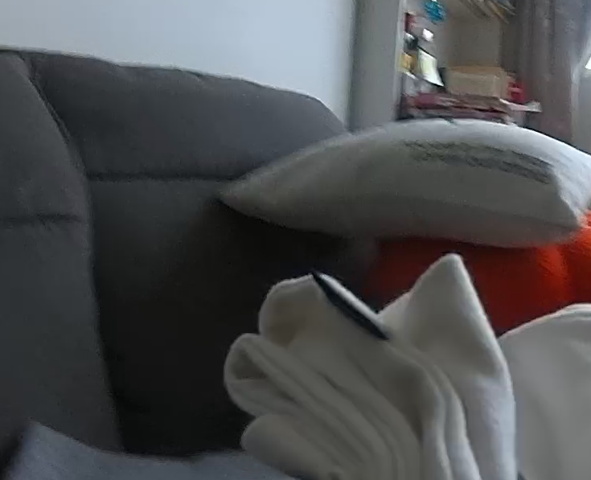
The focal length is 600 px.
(1) Pick the farther one: pixel <416, 467> or pixel <543, 175>. Reply in plain English.
Solution: It's pixel <543, 175>.
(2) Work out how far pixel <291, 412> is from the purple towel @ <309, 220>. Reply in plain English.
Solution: I'd need a view that shows the purple towel, and this one doesn't.
(3) Find a white garment and give the pixel.
Solution: <388, 405>
(4) Straight-line distance, pixel <584, 43> to pixel <47, 226>? Reply in plain English.
Solution: Estimated: 2.064 m.
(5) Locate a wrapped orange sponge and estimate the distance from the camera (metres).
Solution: I can't tell, because I don't see any wrapped orange sponge.
